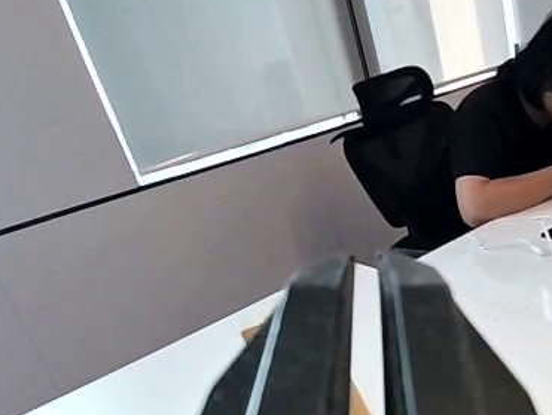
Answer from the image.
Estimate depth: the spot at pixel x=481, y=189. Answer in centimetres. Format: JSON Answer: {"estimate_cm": 80.2}
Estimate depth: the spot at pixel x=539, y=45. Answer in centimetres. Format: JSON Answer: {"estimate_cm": 85.5}
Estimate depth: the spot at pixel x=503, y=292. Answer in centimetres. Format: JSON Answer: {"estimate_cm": 50.8}
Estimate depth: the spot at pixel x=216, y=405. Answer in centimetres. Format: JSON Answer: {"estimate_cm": 6.1}
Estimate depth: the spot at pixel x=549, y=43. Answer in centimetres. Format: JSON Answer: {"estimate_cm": 83.7}
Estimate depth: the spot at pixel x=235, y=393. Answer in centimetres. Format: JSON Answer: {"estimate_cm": 6.1}
